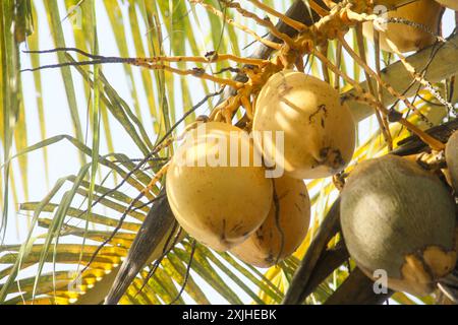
Prompt: Find the true width of the unripe coconut at (399, 223). (in meters) Digits only.
Response: 0.18

Prompt: How far from the camera would you say the unripe coconut at (399, 223) is? (in meters) Digits only.
Response: 1.90

